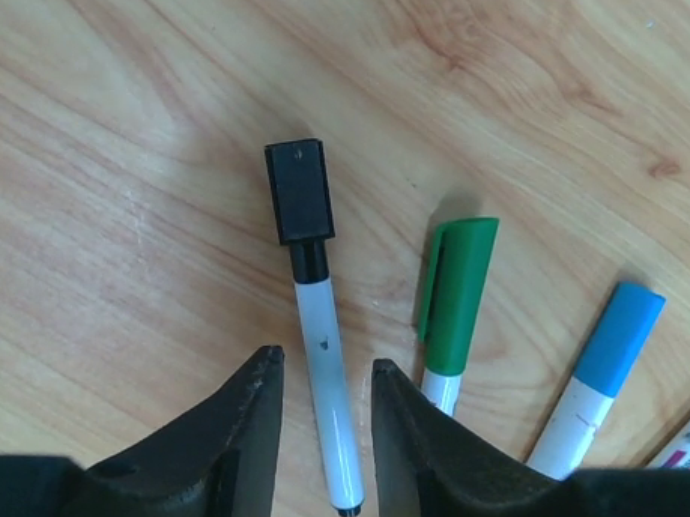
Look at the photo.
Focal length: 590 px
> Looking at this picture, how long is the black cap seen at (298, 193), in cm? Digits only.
3.3
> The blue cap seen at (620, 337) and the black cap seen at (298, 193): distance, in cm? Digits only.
9.7
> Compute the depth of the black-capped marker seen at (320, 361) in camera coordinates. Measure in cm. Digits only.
14.9
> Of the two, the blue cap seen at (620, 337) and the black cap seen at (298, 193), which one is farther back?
blue cap
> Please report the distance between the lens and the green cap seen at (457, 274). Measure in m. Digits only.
0.146
